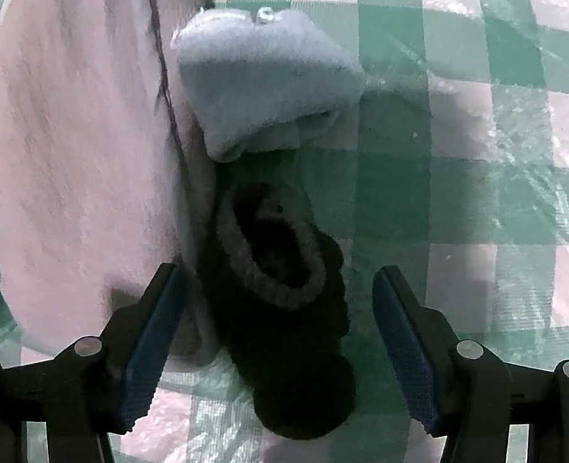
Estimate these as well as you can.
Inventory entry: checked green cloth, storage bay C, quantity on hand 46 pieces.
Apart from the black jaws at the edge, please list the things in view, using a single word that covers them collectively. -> Textiles
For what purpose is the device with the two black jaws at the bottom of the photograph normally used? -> It is normally used for grasping and holding objects.
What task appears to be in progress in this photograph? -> Picking up a dark, fuzzy item
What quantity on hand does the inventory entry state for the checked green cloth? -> The inventory entry states a quantity of 46 pieces.
At what distance from the camera does the spot near (x=268, y=80) appear? Measure in centimeters. -> 10.2
